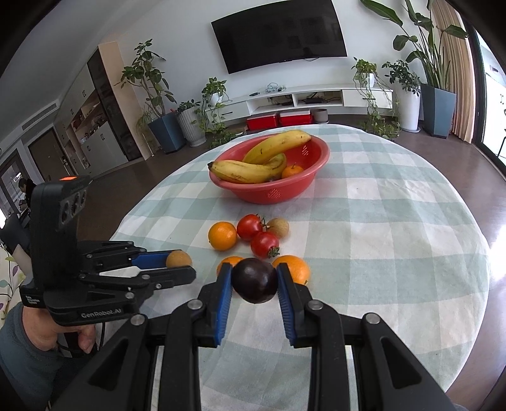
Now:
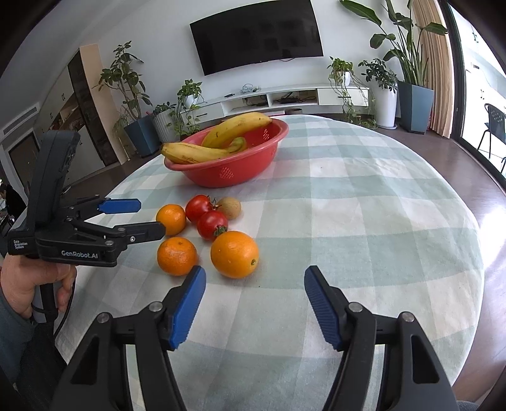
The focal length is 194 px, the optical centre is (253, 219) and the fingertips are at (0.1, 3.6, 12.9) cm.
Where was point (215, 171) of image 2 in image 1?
[264, 192]
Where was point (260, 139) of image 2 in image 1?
[300, 155]
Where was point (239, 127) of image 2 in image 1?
[283, 145]
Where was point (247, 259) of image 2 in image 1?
[301, 280]
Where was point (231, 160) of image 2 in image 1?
[281, 185]
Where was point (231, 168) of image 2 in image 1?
[279, 189]
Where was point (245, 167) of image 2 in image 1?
[292, 188]
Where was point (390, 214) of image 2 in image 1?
[415, 241]
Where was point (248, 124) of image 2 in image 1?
[291, 142]
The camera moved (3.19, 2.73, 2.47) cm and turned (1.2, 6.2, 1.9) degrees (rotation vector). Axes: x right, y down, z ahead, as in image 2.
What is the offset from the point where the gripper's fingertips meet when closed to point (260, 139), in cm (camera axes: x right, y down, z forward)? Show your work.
Same point in image 1: (300, 155)
Lens distortion: small
Without the rotation = (300, 155) rotated by (-1.2, -6.2, -1.9) degrees = (276, 160)
Disparity in y = 160 − 139 = 21 px
Pixels from centre = 160 − 219 = -59 px
Depth = (focal length × move down − pixels from centre × move ahead) ÷ disparity = (194 × 2.73 − (-59) × 2.47) ÷ 21 = (529.62 − (-145.73)) ÷ 21 = 675.35 ÷ 21 = 32.2 cm
Right of the camera ≈ 1.1 cm
Down from the camera ≈ -14.2 cm
From the fingertips = (right, down, depth) − fingertips = (1.1, -14.2, 32.2) − (0.1, 3.6, 12.9) = (1.0, -17.8, 19.3) cm
Between the fingers? no
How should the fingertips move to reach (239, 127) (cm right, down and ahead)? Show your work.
Same point in image 1: (283, 145)
Lens distortion: too large to triangulate
Estimated depth ≈ 26.4 cm
Right of the camera ≈ -2.1 cm
Down from the camera ≈ -13.7 cm
From the fingertips = (right, down, depth) − fingertips = (-2.1, -13.7, 26.4) − (0.1, 3.6, 12.9) = (-2.2, -17.3, 13.5) cm
Between the fingers? no
